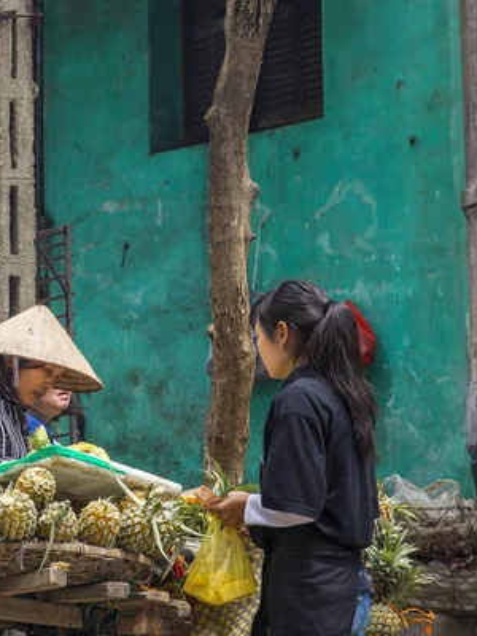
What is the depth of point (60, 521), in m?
7.534
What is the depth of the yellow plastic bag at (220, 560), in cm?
768.7
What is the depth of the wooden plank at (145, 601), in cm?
783.3
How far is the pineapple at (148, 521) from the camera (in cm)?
787.3
